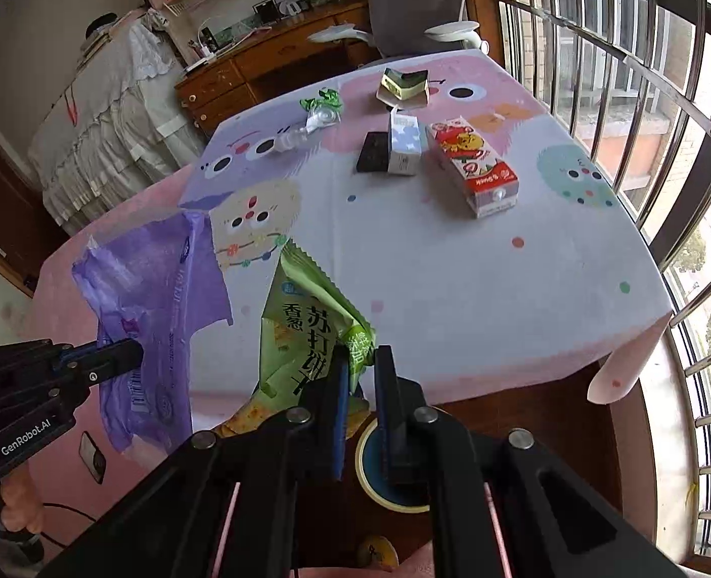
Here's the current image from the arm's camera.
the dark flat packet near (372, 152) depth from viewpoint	15.5 in
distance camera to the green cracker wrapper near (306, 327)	4.7 in
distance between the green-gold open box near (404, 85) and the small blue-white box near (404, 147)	9.3 in
